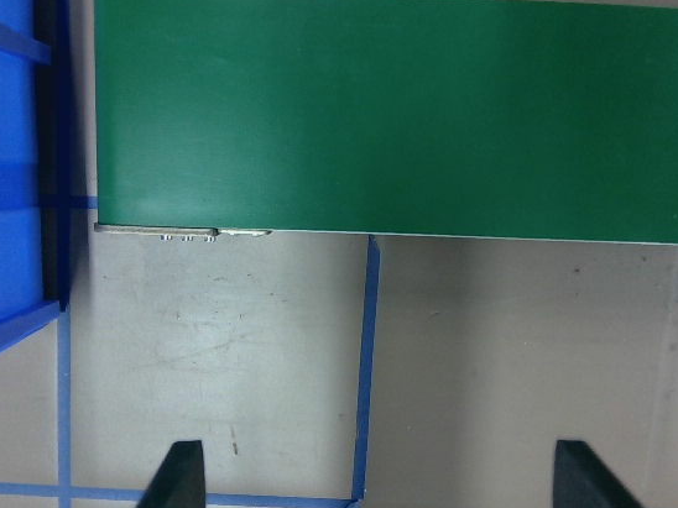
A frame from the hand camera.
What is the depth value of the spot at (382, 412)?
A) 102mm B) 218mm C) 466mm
C)
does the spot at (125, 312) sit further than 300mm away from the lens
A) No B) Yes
B)
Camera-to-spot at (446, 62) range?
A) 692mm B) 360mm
B)
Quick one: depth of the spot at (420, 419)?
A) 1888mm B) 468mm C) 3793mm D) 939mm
B)
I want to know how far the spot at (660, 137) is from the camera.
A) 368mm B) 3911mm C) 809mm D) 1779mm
A)
